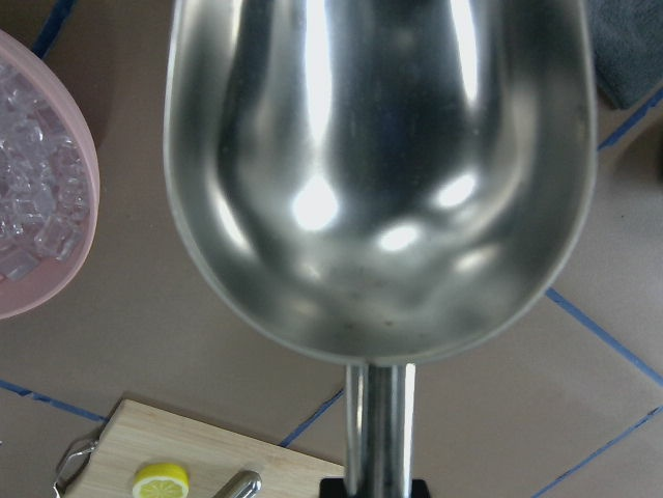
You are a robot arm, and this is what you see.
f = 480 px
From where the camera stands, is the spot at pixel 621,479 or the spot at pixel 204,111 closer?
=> The spot at pixel 204,111
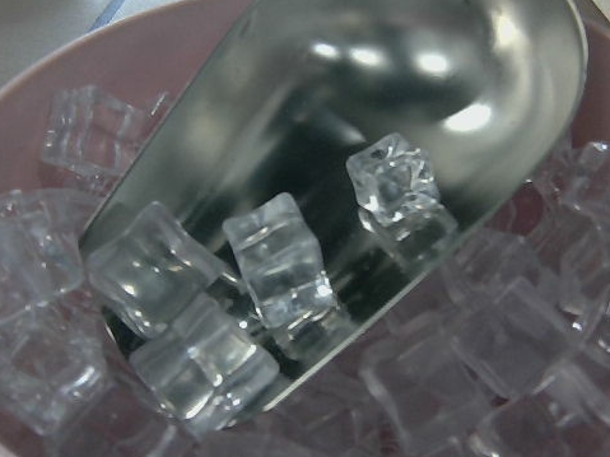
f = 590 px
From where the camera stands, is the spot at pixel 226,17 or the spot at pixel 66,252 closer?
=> The spot at pixel 66,252
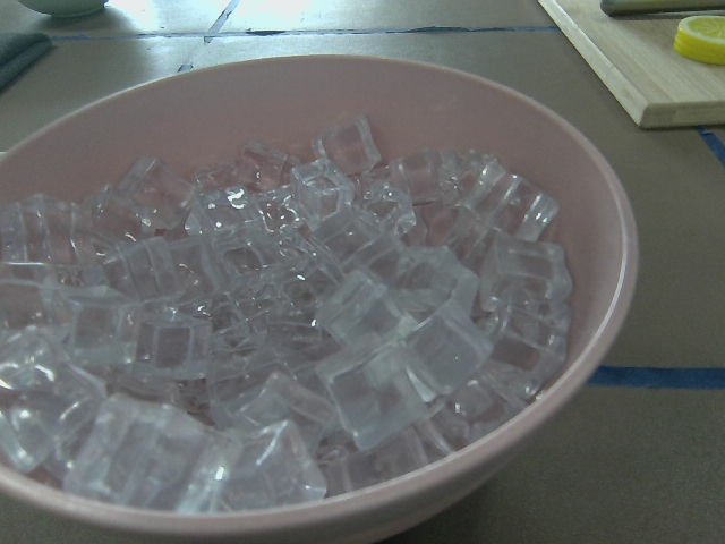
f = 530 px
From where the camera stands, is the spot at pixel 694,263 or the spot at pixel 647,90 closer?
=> The spot at pixel 694,263
